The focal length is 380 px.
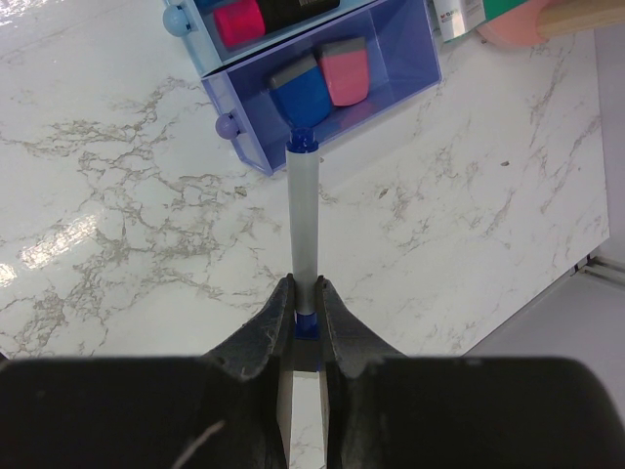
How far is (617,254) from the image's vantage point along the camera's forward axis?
0.603m

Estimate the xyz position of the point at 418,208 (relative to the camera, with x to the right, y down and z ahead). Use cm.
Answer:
(12.0, -3.0, 42.6)

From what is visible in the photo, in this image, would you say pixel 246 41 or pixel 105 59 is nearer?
pixel 105 59

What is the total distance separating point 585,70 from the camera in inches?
18.67

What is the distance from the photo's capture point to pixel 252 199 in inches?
13.65

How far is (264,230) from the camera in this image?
0.359 m

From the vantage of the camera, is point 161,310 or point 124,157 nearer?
point 124,157

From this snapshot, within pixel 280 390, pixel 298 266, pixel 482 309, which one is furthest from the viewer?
pixel 482 309

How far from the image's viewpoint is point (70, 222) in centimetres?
29.4

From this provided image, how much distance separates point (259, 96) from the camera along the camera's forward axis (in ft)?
1.052

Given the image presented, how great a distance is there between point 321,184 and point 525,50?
11.33 inches

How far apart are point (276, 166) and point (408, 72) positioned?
15.9cm

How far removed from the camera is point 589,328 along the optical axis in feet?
1.836

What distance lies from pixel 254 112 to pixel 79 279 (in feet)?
0.650

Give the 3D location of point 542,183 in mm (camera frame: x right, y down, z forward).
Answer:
(305, -69, 498)

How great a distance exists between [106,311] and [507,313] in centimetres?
50.7

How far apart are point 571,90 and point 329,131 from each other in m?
0.371

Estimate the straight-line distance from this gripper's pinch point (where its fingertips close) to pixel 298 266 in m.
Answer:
0.012

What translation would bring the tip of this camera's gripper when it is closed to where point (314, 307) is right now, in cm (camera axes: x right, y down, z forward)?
(0.4, 0.7, -0.2)

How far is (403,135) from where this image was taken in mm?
393

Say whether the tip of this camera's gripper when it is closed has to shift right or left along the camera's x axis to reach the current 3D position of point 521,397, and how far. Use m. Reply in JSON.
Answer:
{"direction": "right", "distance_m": 0.020}

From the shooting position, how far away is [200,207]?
1.083 feet

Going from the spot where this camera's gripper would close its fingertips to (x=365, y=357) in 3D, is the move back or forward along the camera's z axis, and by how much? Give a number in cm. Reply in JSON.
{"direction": "back", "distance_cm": 7.2}

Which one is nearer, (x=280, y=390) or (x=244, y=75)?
(x=280, y=390)

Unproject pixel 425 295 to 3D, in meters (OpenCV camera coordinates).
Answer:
(0.140, 0.074, 0.466)

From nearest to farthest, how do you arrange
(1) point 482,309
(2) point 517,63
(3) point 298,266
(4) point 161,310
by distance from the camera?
(3) point 298,266, (4) point 161,310, (2) point 517,63, (1) point 482,309

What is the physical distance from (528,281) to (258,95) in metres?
0.458
